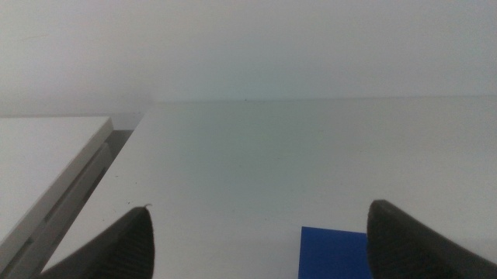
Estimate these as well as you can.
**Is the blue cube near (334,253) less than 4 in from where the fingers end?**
No

